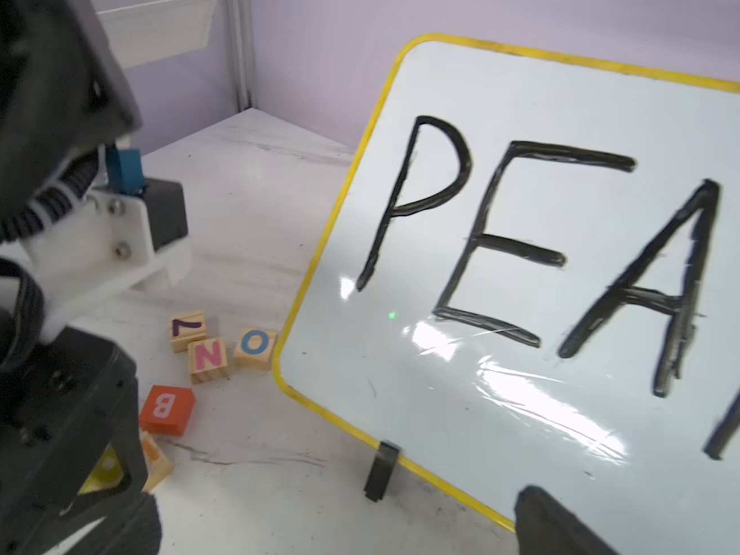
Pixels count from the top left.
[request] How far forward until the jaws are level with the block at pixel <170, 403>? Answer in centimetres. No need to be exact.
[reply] 15
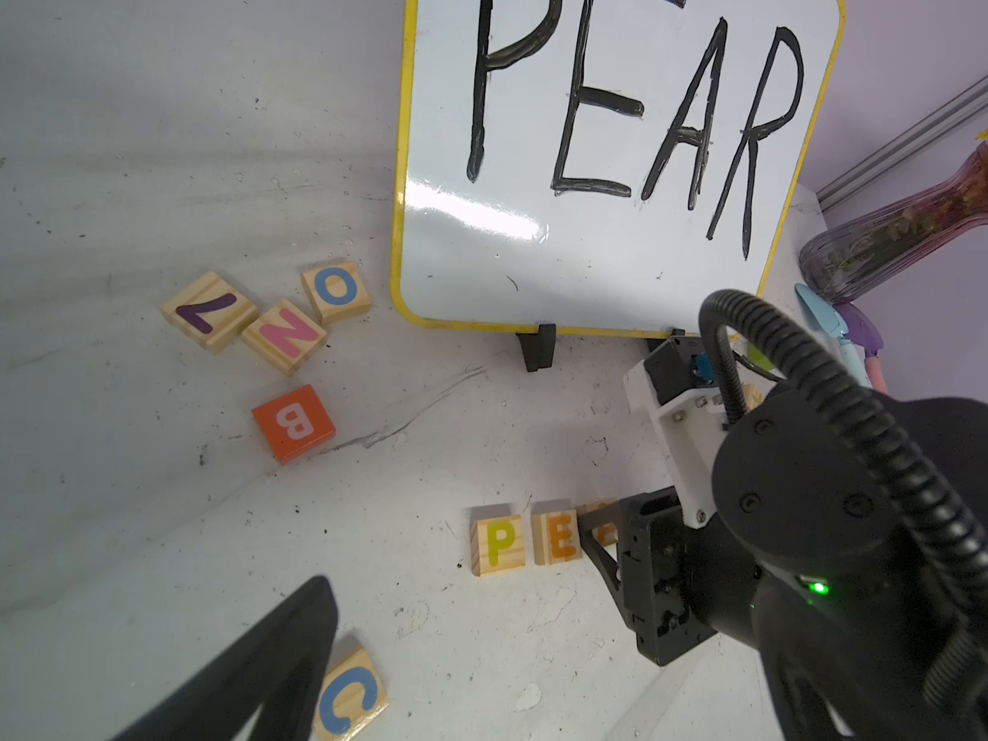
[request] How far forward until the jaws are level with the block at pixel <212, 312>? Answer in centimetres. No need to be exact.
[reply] 14
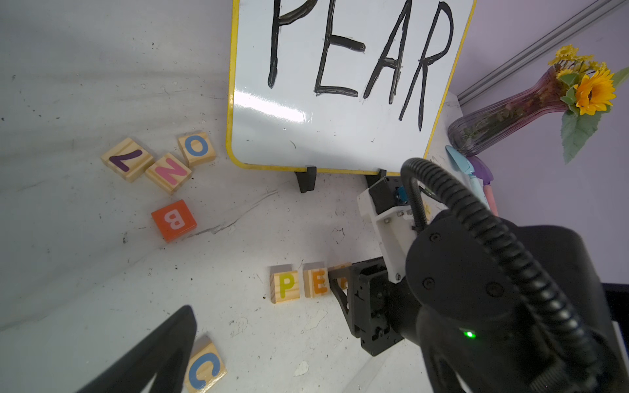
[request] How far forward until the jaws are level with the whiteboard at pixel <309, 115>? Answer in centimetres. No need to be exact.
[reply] 23
